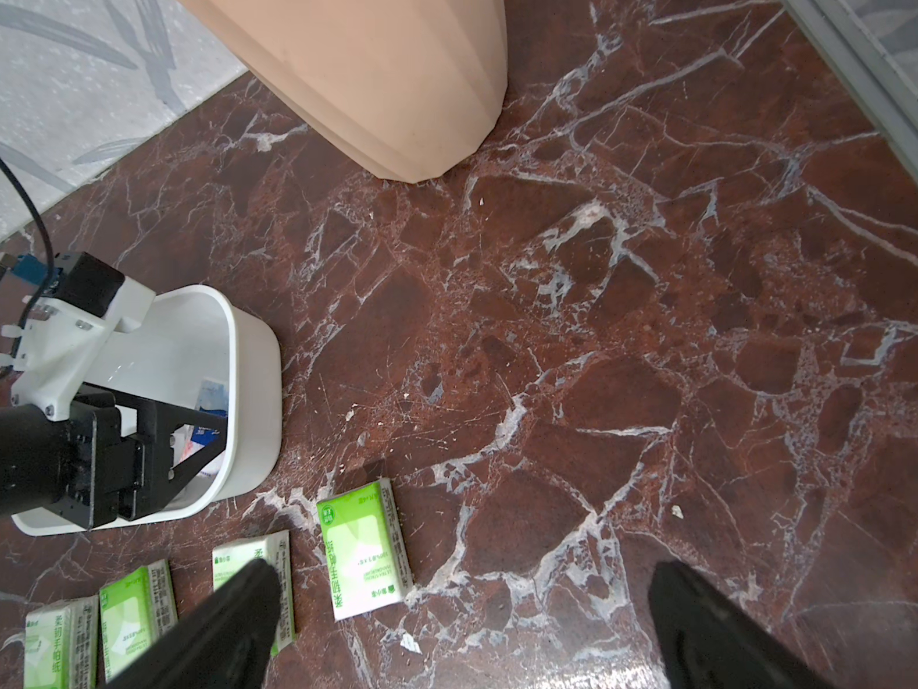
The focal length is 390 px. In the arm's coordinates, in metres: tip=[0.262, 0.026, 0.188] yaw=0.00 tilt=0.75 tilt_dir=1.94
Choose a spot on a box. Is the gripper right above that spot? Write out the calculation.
Box: at (366, 554)
Spot straight below the gripper: (551, 493)
Error right in the image ≈ -0.122 m
Error up in the image ≈ -0.038 m
Image right, in the arm's axes = (cos(yaw), sin(yaw)) = (cos(0.00), sin(0.00)) = (1.000, 0.000)
Image up, in the arm's axes = (-sin(yaw), cos(yaw)) = (0.000, 1.000)
Move = error right * image right + error up * image up = -0.122 * (1.000, 0.000) + (-0.038) * (0.000, 1.000) = (-0.122, -0.038) m
Target = tip + move = (0.262, 0.026) + (-0.122, -0.038) = (0.140, -0.012) m
Distance to move = sqrt((-0.122)^2 + (-0.038)^2) = 0.128 m
Lined up (within 0.02 m)? 0.128 >= 0.02, so no
